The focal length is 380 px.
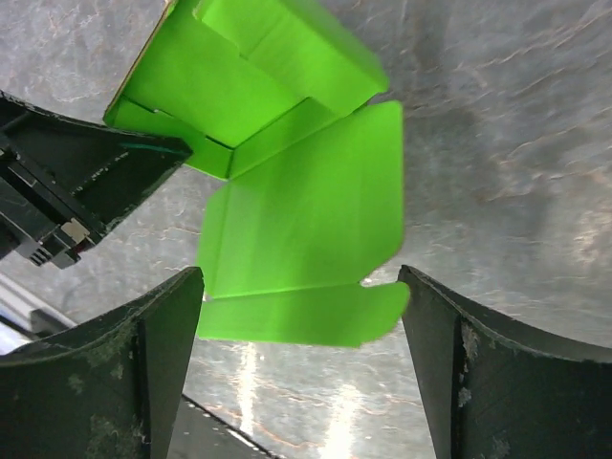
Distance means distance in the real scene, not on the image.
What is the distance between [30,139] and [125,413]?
0.15 m

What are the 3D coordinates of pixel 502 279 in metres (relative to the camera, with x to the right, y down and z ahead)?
(0.101, 0.025, 0.189)

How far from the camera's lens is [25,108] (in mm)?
167

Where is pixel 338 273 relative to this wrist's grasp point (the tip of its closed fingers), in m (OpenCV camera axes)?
(0.016, -0.001, 0.002)

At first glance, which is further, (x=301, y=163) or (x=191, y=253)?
(x=191, y=253)

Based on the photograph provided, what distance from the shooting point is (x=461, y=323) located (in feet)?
0.30

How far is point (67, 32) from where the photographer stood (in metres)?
0.33

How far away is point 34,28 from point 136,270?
25.6 centimetres

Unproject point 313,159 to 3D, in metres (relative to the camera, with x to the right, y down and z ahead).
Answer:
(0.004, -0.035, 0.185)

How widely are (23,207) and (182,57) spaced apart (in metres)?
0.10

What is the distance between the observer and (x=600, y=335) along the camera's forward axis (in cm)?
17.2

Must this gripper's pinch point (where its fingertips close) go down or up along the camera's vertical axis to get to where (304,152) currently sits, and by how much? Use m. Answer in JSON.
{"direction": "up", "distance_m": 0.058}

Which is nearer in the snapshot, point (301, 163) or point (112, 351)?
point (112, 351)

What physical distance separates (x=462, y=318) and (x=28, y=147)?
0.20 m

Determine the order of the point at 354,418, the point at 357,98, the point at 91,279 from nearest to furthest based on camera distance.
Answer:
the point at 357,98
the point at 354,418
the point at 91,279

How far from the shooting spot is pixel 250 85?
196 millimetres

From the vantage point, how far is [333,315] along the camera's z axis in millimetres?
142

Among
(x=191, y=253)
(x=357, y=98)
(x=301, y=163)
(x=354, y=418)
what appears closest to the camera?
(x=357, y=98)

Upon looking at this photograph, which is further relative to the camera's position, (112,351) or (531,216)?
(531,216)

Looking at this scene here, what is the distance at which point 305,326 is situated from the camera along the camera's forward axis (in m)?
0.15

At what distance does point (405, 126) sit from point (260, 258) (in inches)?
4.11

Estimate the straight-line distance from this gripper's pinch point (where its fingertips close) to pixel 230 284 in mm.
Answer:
74

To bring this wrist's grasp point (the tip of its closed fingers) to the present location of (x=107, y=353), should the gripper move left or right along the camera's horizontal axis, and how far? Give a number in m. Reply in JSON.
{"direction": "left", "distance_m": 0.039}

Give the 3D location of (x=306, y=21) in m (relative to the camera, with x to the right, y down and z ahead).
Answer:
(0.001, -0.072, 0.129)

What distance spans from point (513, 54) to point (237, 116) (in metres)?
0.14

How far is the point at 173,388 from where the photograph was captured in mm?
118

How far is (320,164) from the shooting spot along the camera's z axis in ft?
0.59
